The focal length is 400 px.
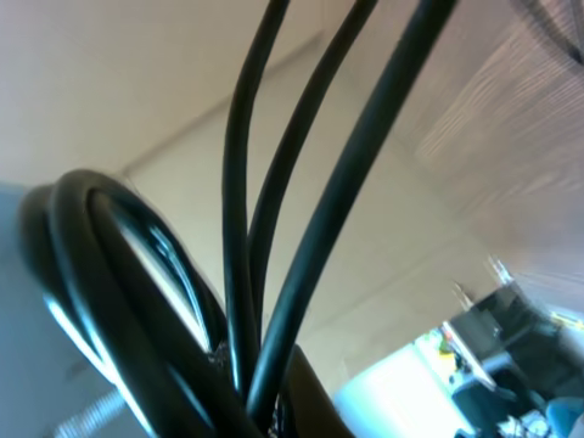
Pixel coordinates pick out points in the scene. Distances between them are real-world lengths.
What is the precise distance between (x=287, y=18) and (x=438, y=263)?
2.188 ft

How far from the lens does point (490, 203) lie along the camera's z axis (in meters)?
0.750

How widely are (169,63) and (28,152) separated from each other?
1.133ft

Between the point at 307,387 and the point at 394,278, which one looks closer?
the point at 307,387

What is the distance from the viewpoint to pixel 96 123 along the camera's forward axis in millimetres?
821

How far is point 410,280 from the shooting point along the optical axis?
98.0 cm

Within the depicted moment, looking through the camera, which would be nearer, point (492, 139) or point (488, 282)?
point (492, 139)

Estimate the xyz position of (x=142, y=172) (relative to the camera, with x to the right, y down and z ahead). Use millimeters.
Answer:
(-420, -132, 1090)

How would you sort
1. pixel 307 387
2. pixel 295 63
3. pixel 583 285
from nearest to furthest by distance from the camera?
pixel 307 387
pixel 583 285
pixel 295 63

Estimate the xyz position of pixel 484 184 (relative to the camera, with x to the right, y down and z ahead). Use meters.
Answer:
(0.342, -0.062, 0.717)

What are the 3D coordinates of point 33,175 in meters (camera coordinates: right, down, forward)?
(-0.590, -0.099, 0.867)

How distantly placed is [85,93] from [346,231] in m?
0.661

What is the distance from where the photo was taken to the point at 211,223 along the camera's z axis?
1.062 meters

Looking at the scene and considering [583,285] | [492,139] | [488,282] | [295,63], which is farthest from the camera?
[295,63]

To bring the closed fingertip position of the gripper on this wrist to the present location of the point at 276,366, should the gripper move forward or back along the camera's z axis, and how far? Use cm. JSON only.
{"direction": "back", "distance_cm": 2.4}

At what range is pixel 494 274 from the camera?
0.944 meters

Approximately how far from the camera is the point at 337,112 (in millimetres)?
1039

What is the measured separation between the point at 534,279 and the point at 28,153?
3.453 feet

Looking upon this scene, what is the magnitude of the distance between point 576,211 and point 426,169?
0.427 metres

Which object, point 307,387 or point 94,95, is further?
point 94,95

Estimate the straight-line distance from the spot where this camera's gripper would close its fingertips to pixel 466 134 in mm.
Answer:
655

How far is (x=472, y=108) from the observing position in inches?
23.17

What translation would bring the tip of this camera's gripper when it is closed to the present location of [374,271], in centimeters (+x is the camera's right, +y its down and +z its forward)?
(20.8, 9.8, 90.4)

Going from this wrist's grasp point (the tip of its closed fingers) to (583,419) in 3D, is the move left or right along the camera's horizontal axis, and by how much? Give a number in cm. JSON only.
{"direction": "right", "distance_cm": 29.3}

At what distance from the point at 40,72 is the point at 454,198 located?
846mm

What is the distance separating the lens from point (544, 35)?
1.278 ft

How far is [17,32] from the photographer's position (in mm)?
527
